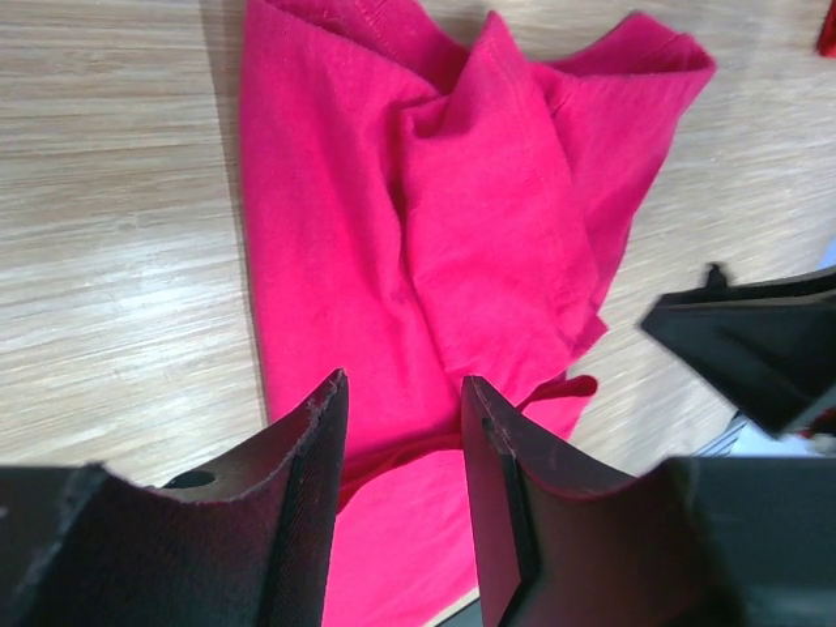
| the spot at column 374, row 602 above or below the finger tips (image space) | below |
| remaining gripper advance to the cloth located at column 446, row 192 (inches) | 3.7 |
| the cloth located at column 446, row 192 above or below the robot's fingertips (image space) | above |
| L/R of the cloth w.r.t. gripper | right |
